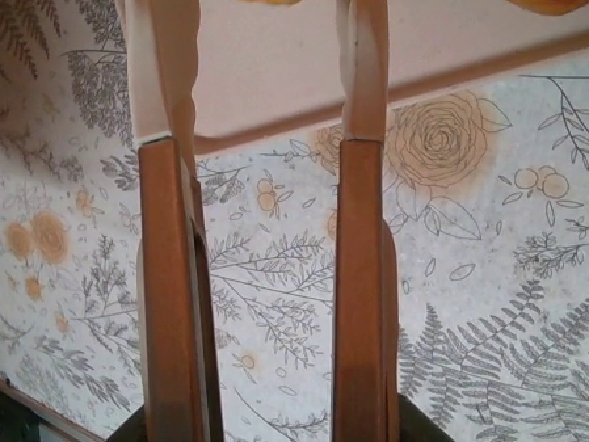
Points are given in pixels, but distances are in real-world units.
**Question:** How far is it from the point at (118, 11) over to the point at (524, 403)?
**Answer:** It's about 28.1 centimetres.

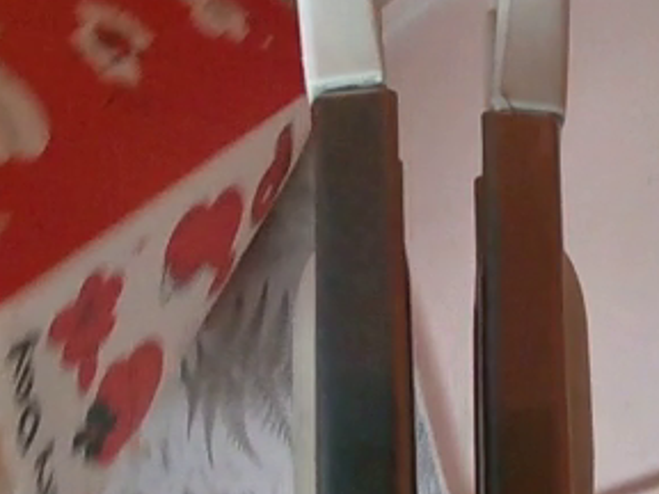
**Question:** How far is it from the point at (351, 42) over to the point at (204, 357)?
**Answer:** It's about 47.2 centimetres.

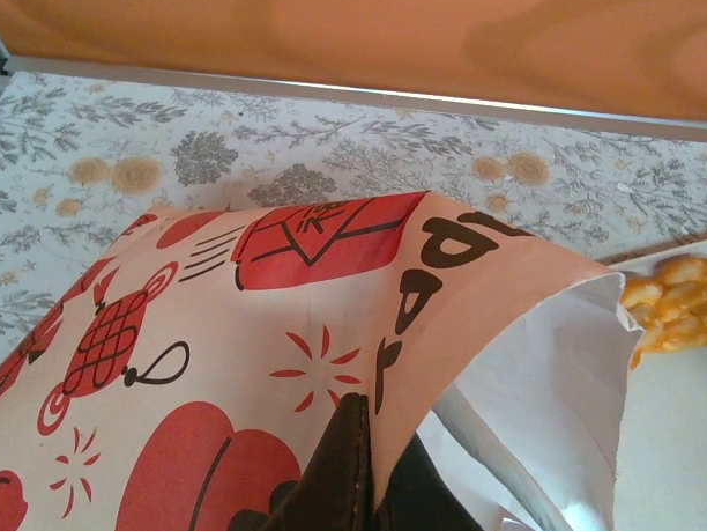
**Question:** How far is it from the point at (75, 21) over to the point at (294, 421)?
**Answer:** It's about 48.5 centimetres.

